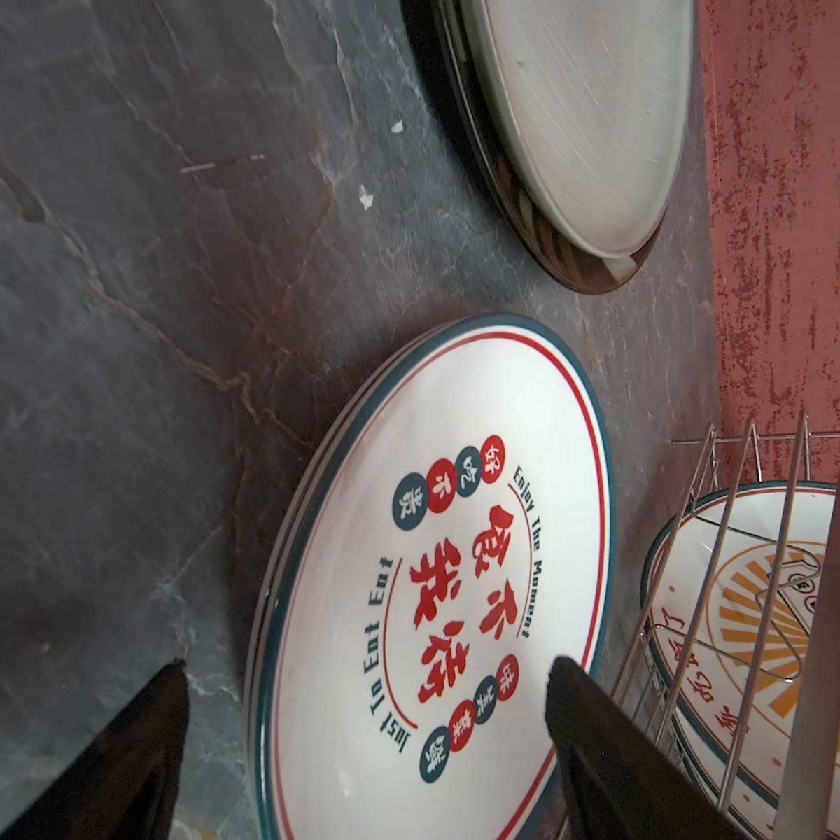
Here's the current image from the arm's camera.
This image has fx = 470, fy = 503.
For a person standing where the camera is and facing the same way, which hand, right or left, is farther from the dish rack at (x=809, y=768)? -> Left
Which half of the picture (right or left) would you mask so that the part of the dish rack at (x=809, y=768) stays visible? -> Left
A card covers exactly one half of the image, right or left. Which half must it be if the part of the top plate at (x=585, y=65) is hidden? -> Right
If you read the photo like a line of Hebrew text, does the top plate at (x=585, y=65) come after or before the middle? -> Before
